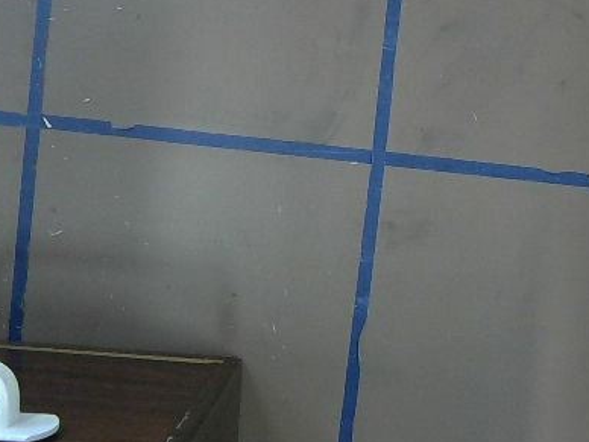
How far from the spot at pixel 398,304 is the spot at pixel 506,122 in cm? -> 15.1 centimeters
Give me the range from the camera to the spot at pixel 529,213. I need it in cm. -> I'd estimate 48.9 centimeters.
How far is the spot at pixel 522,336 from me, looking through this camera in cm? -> It's roughly 49.6 centimeters from the lens.
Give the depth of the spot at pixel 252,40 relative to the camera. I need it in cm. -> 49.8 centimeters.
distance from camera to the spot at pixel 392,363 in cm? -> Around 50.7 centimeters.
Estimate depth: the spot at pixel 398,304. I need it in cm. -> Estimated at 50.3 centimeters.
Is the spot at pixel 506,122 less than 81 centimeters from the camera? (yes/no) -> yes
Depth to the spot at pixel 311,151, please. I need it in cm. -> Maybe 50.0 centimeters.
